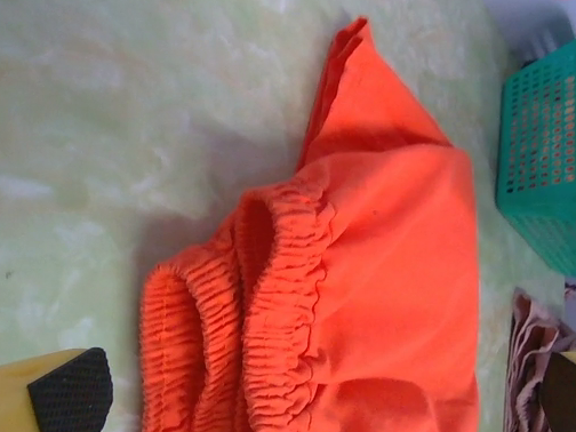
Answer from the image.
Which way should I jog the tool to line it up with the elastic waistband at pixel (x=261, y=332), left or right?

Should be left.

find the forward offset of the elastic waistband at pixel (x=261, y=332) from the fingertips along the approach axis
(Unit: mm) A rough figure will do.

Roughly 71mm.

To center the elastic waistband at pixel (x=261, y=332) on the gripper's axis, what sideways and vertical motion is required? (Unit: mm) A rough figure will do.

Move the gripper 27mm left and 68mm down.

